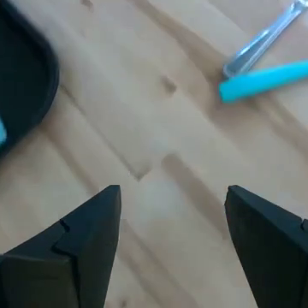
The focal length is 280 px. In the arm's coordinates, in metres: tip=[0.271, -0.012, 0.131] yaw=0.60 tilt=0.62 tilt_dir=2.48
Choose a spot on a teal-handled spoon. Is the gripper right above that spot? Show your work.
Teal-handled spoon: pixel (299, 66)
Going straight down, the gripper lands at: (199, 210)
Gap right in the picture ≈ 0.093 m
Gap up in the picture ≈ 0.125 m
Picture right, in the arm's axes = (cos(yaw), sin(yaw)) = (cos(0.60), sin(0.60)) = (0.825, 0.565)
Picture up, in the arm's axes = (-sin(yaw), cos(yaw)) = (-0.565, 0.825)
Move = gap right · picture right + gap up · picture up = 0.093 · (0.825, 0.565) + 0.125 · (-0.565, 0.825) = (0.006, 0.156) m
Target = tip + move = (0.271, -0.012) + (0.006, 0.156) = (0.277, 0.144) m
Distance to move = √(0.006² + 0.156²) = 0.156 m
Lined up (within 0.02 m)? 0.156 ≥ 0.02, so no
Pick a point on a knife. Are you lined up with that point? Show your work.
Knife: pixel (266, 38)
Going straight down, the gripper lands at: (199, 210)
Gap right in the picture ≈ 0.070 m
Gap up in the picture ≈ 0.162 m
Picture right, in the arm's axes = (cos(yaw), sin(yaw)) = (cos(0.60), sin(0.60)) = (0.825, 0.565)
Picture up, in the arm's axes = (-sin(yaw), cos(yaw)) = (-0.565, 0.825)
Move = gap right · picture right + gap up · picture up = 0.070 · (0.825, 0.565) + 0.162 · (-0.565, 0.825) = (-0.034, 0.173) m
Target = tip + move = (0.271, -0.012) + (-0.034, 0.173) = (0.237, 0.161) m
Distance to move = √((-0.034)² + 0.173²) = 0.176 m
Lined up (within 0.02 m)? 0.176 ≥ 0.02, so no
